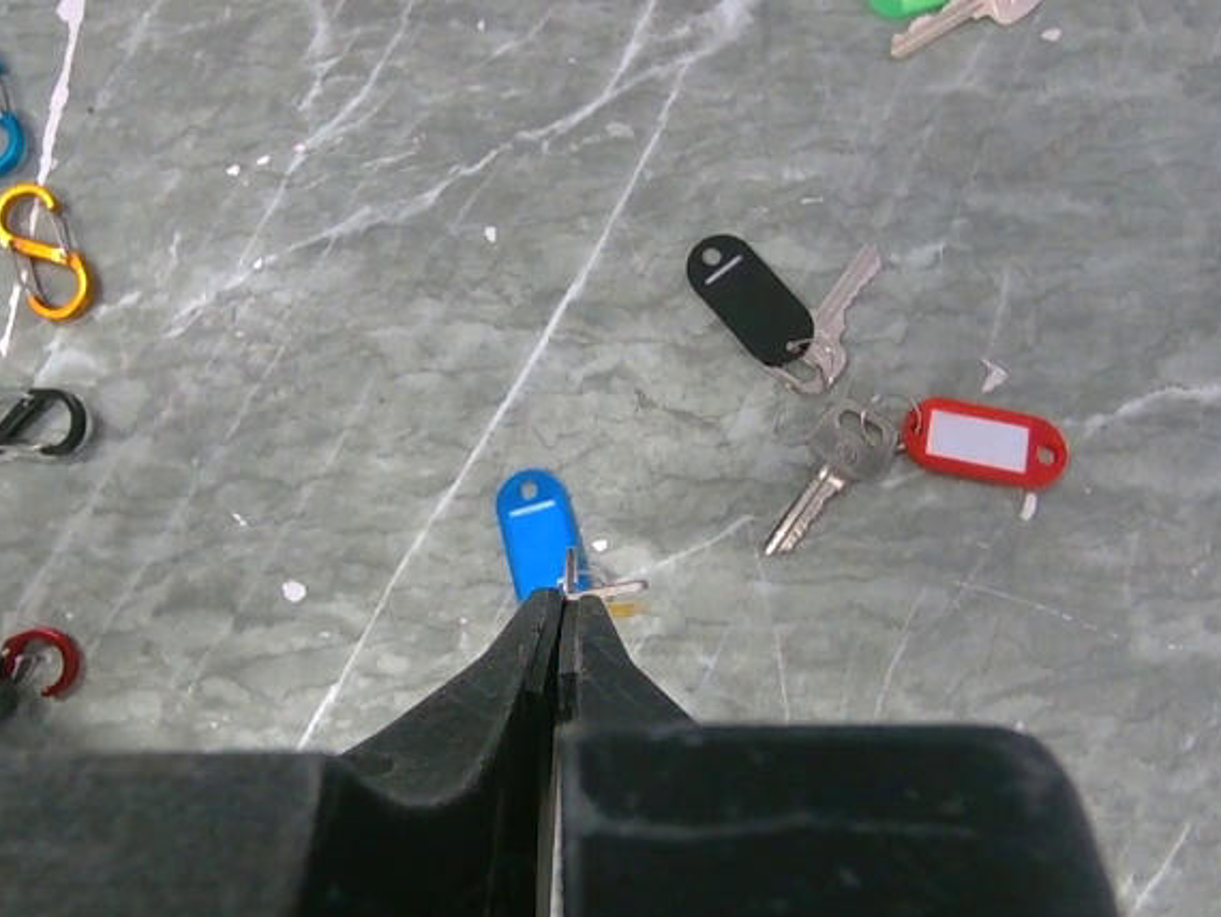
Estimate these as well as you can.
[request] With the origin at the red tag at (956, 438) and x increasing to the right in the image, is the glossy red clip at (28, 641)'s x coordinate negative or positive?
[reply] Negative.
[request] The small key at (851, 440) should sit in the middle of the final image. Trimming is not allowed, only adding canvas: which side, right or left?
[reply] Right.
